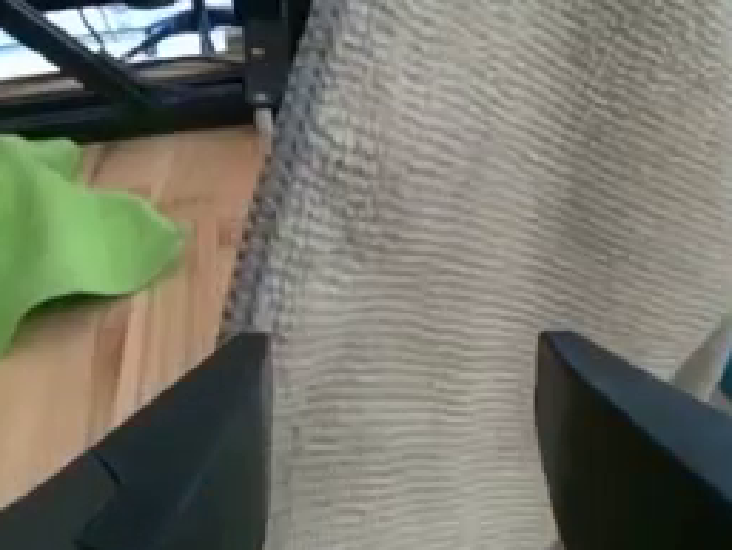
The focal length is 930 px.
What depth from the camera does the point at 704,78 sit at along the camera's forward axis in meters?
0.14

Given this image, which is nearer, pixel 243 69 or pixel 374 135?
pixel 374 135

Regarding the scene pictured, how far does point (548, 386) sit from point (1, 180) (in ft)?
1.53

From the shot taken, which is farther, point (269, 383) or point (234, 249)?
point (234, 249)

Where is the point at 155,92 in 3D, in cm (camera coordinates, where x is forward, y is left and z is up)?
(67.5, 15.8, 13.7)

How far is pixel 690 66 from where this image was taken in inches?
5.37

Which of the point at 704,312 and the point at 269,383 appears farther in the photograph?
the point at 704,312

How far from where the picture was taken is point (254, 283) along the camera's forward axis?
113mm

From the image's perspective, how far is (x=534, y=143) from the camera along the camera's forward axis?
5.16 inches

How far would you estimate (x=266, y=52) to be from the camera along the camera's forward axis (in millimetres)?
733

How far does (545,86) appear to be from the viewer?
129mm

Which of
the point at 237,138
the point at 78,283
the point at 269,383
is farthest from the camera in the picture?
the point at 237,138

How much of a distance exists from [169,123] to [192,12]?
38.7cm

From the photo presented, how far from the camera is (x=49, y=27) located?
64.0 cm

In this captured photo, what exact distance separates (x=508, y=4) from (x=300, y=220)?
0.04 meters

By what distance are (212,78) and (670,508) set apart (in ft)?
2.16

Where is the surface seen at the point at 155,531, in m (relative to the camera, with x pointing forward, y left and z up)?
(0.062, 0.014, -0.017)

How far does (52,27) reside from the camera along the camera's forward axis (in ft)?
2.10

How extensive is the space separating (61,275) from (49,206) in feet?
0.17

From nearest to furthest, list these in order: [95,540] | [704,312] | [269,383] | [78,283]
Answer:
[95,540]
[269,383]
[704,312]
[78,283]

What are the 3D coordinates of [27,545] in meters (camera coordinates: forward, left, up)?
(0.059, 0.022, -0.017)

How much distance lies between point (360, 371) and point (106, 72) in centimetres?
59.0

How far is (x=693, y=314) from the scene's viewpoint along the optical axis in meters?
0.16
